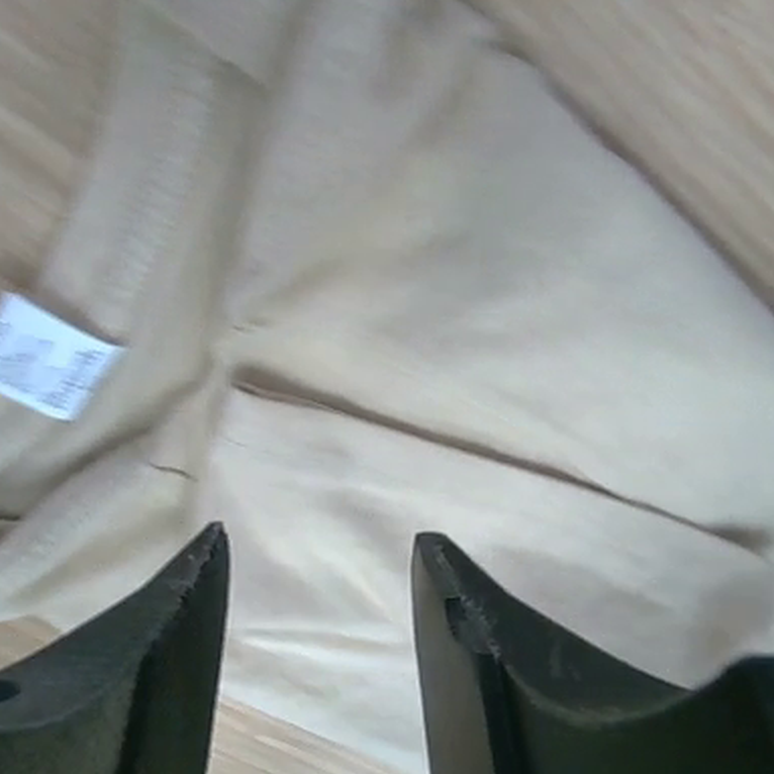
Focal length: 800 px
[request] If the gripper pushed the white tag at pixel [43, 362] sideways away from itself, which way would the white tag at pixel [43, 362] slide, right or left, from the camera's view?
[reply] left
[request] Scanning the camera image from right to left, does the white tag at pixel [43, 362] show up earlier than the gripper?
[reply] no
